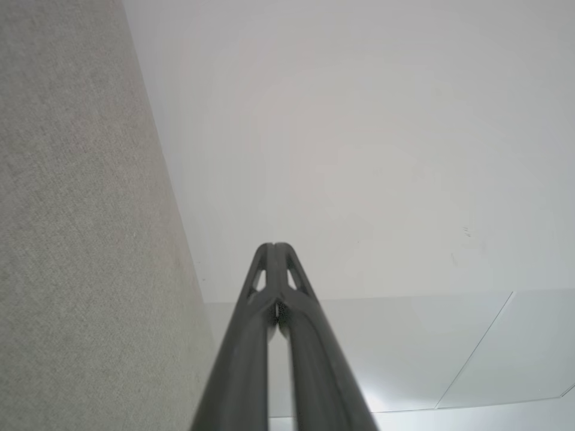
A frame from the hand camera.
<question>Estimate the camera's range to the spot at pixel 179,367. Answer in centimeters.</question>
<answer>About 39.8 centimeters</answer>
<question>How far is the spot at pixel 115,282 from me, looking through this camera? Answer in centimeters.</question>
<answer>About 24.5 centimeters</answer>
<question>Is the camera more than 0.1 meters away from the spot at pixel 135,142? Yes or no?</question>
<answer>Yes</answer>
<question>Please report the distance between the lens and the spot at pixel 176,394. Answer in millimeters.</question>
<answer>About 387 millimeters</answer>
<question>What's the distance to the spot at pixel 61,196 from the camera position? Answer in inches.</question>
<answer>About 7.3 inches</answer>
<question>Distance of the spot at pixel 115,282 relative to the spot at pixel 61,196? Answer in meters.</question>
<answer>About 0.092 meters</answer>
